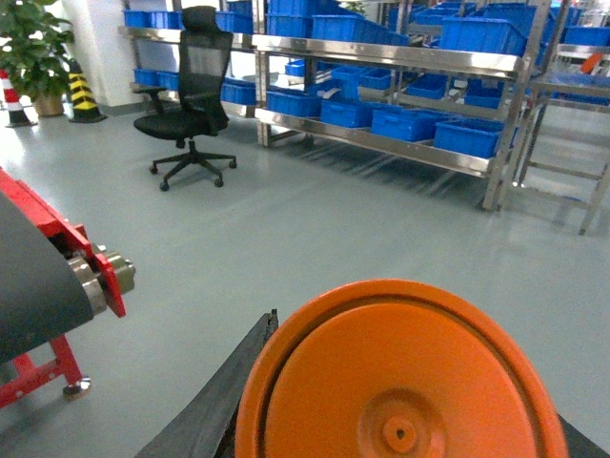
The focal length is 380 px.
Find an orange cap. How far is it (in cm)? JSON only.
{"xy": [399, 382], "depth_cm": 6.6}
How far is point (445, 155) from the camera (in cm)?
234.6
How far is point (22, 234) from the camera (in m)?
0.551
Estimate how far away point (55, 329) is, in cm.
48.4
